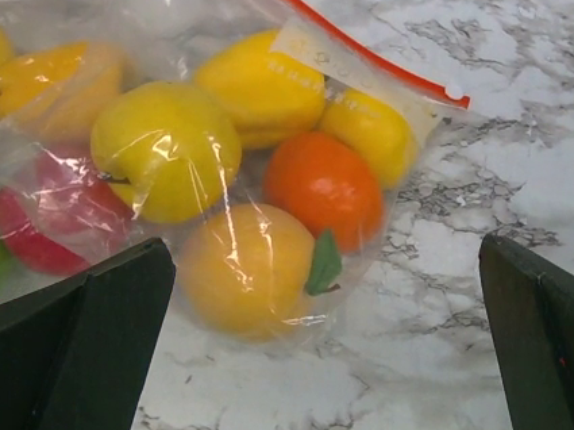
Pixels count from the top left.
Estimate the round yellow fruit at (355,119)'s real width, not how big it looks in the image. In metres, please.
0.037 m

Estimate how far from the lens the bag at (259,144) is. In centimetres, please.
34.6 cm

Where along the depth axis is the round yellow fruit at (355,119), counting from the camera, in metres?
0.351 m

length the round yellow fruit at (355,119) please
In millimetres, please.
70 mm

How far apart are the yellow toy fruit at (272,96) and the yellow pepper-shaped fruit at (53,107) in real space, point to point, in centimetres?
13.1 cm

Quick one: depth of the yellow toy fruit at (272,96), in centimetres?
33.4 cm

